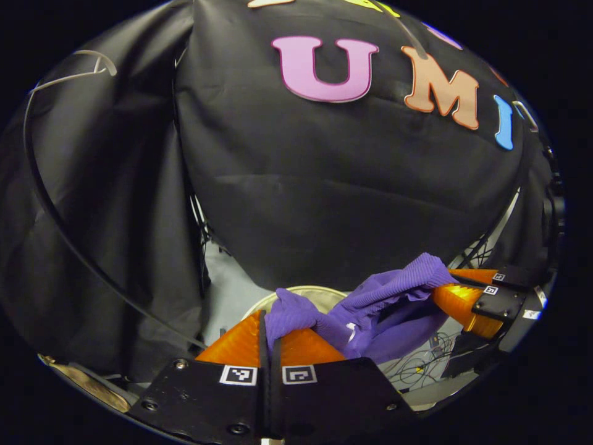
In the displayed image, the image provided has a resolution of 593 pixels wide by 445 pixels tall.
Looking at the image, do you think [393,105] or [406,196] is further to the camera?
[406,196]

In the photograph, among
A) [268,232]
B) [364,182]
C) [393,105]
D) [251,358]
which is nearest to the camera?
[251,358]

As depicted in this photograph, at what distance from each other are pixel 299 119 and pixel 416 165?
40.6 centimetres

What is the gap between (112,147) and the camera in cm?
29.3

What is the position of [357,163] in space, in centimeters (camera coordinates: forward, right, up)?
(56.2, 19.1, 20.3)

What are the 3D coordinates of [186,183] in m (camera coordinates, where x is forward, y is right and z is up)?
(0.628, -0.396, 0.163)

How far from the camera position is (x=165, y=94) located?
39.1cm

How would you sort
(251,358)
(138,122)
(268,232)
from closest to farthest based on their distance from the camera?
1. (251,358)
2. (138,122)
3. (268,232)

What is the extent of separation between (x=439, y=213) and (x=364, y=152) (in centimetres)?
37.7

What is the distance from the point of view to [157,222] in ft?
1.68

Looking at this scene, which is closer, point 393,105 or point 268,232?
point 393,105

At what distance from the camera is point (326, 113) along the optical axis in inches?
18.96

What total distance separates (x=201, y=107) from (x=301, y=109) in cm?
32.3

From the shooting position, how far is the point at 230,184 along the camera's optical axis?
622 mm

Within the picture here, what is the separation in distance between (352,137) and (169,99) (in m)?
0.60

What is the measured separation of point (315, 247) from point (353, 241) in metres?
0.15

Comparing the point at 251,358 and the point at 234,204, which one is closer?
the point at 251,358

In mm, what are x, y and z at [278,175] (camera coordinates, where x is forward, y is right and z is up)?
(607, -53, 168)

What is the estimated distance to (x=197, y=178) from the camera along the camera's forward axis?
2.050 feet

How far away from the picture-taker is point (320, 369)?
66 mm

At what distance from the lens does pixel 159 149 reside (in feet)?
1.53

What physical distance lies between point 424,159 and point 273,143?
19.43 inches

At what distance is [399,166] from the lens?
1.807 feet
